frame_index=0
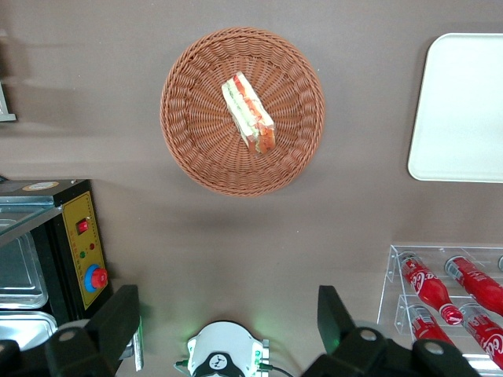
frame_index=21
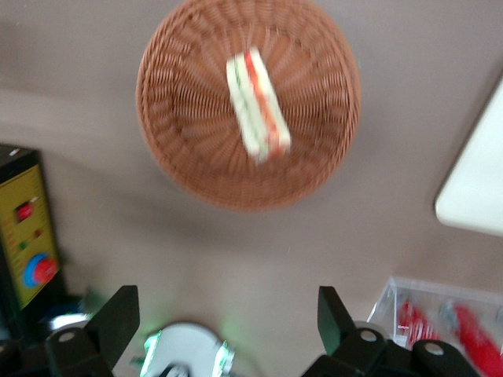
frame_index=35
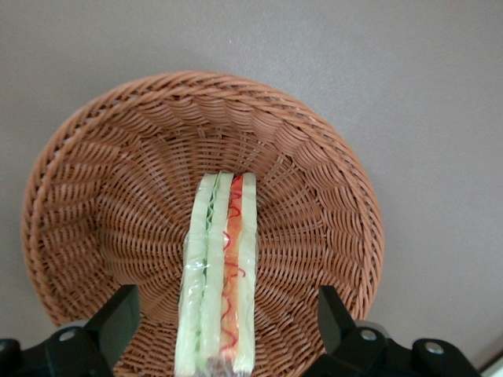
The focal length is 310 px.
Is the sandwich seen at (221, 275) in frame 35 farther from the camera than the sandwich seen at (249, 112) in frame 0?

no

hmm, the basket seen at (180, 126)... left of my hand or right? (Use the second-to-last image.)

left

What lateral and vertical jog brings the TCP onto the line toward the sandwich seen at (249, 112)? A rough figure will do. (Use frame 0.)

1 centimeter to the right and 12 centimeters up

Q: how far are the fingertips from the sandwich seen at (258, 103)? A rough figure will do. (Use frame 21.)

approximately 25 centimeters

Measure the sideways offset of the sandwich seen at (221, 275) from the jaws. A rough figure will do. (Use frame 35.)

1 centimeter to the left

